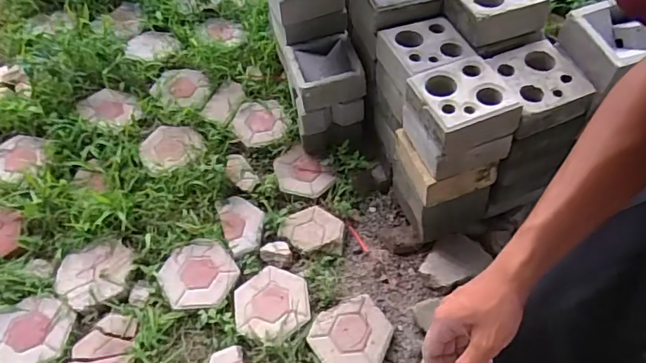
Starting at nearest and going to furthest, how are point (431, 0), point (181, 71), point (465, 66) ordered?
point (465, 66), point (431, 0), point (181, 71)

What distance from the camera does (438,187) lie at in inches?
49.34

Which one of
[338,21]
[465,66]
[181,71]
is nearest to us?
[465,66]

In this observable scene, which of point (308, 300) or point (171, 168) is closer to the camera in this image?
point (308, 300)

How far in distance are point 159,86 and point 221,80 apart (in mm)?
213

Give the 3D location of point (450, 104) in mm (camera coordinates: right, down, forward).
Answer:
(295, -177, 1143)

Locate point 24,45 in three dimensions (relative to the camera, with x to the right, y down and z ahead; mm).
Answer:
(-1074, -492, 1860)

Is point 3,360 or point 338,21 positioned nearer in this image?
point 3,360

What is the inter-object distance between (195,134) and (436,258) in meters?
0.852

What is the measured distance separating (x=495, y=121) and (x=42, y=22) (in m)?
1.559

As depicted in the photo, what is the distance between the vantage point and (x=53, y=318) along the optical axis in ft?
4.500

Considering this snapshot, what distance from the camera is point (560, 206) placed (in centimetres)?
46.6

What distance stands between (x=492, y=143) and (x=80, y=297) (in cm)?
114.4

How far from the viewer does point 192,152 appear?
1619 millimetres

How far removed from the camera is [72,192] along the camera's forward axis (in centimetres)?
152.2

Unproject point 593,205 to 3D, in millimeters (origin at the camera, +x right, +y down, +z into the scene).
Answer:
(253, 22, 462)

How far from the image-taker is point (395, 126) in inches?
57.46

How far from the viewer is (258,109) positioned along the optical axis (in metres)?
1.738

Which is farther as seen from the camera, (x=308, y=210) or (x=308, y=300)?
(x=308, y=210)

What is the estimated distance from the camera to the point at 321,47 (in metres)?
1.563

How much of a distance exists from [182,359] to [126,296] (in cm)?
23.4

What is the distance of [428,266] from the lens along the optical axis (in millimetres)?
1425

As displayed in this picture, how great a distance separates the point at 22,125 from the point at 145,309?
756 millimetres
